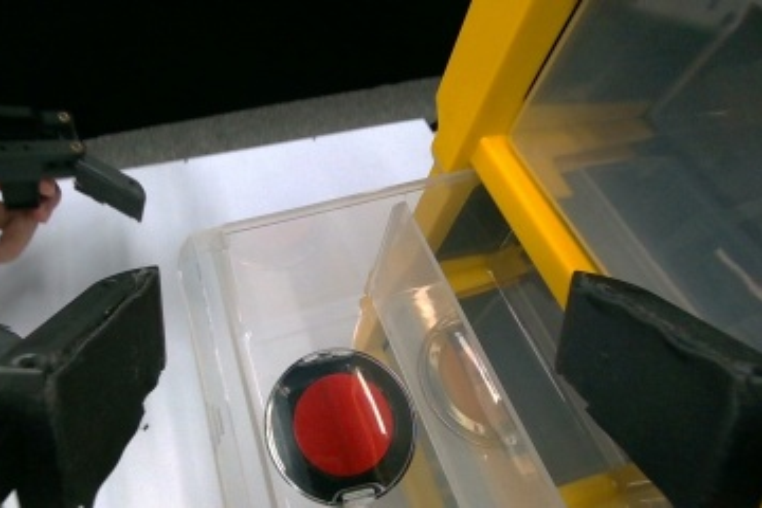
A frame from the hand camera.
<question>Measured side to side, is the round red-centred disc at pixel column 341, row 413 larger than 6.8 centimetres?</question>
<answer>nope</answer>
